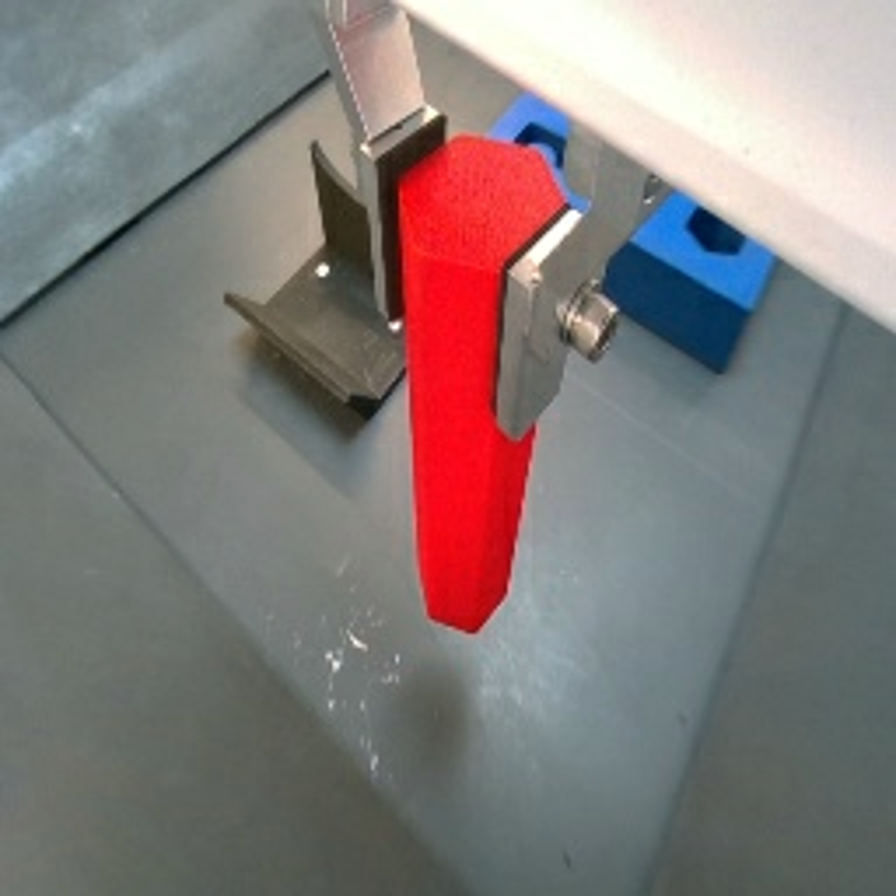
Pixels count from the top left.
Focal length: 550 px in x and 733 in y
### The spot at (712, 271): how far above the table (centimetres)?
4.9

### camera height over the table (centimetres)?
31.0

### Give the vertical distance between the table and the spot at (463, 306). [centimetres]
22.4

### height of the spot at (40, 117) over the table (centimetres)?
6.3

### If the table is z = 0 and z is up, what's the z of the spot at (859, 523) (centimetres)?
2.3

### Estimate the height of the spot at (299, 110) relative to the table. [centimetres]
0.0

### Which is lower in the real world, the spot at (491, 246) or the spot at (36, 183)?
spot at (36, 183)

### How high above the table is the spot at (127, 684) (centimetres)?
3.9

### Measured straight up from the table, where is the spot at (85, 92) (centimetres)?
6.2

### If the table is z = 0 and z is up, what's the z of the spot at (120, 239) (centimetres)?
0.0

